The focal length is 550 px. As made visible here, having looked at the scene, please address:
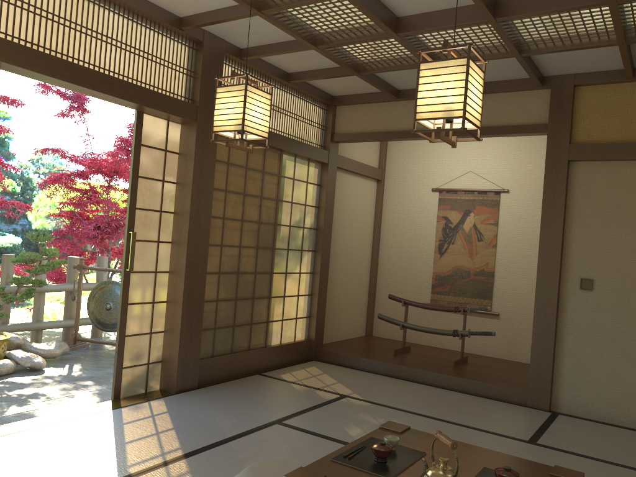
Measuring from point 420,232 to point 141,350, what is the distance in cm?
395

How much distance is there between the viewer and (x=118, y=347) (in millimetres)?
4239

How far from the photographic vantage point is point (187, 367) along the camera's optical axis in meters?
4.60

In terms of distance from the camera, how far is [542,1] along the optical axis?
11.6ft

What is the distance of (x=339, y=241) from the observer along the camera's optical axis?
6.68 m

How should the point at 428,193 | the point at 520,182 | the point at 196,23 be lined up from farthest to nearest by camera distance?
1. the point at 428,193
2. the point at 520,182
3. the point at 196,23

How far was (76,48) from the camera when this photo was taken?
3691 millimetres

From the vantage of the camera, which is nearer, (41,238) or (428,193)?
(41,238)

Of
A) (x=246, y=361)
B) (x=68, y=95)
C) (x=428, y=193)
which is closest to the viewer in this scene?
(x=246, y=361)

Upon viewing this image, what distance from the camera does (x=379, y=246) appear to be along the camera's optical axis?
7.41 meters

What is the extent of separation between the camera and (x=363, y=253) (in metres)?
7.20

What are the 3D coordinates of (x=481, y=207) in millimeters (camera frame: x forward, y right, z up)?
(6683, 1978, 381)

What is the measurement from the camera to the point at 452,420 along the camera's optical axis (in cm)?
435

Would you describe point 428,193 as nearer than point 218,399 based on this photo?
No

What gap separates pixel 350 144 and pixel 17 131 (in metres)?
6.20

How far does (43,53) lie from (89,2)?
580 millimetres

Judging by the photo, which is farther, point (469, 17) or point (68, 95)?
point (68, 95)

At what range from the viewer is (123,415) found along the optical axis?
3868 mm

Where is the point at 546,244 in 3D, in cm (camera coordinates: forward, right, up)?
(492, 205, -5)

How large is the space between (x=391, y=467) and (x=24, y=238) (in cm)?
907

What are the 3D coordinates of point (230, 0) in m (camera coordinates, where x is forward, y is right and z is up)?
(3.93, -0.62, 1.70)

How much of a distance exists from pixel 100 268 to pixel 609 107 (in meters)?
5.42

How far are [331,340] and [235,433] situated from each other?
3074 millimetres
